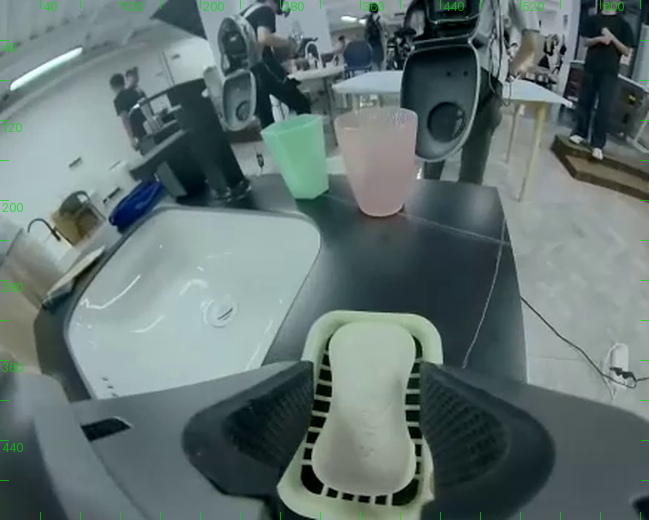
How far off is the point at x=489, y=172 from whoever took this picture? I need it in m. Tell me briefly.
Maybe 1.55 metres.

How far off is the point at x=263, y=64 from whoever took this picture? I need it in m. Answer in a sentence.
The depth is 1.26 metres.

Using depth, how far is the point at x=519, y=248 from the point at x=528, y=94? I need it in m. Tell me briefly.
approx 0.96 metres

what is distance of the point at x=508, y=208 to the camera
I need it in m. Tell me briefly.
1.26 metres from the camera.

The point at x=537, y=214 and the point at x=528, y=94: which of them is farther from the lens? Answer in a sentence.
The point at x=537, y=214 lies farther out.

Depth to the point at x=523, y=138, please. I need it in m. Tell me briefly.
Close to 1.84 metres.

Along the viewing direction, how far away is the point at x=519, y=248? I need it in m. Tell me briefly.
About 1.06 metres.

